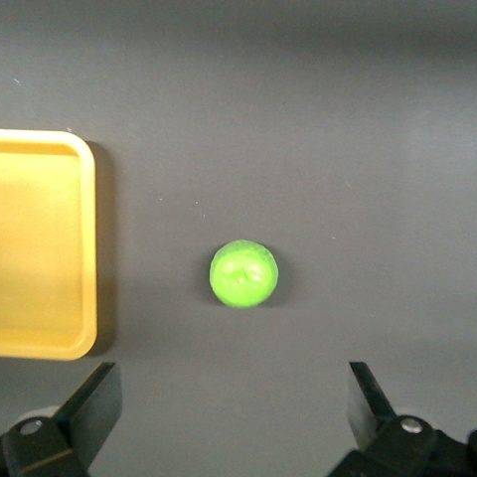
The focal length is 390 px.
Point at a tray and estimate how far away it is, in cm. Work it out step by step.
Position in the image: (13, 198)
Edges: (13, 130), (13, 356)
Span in pixels = 356 - 130 = 226 px
Real span ≈ 26.7 cm
Distance = focal length * real span / span in pixels = 390 * 26.7 / 226 = 46.1 cm
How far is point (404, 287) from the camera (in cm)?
45.6
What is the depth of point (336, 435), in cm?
48.3
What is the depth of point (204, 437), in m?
0.490
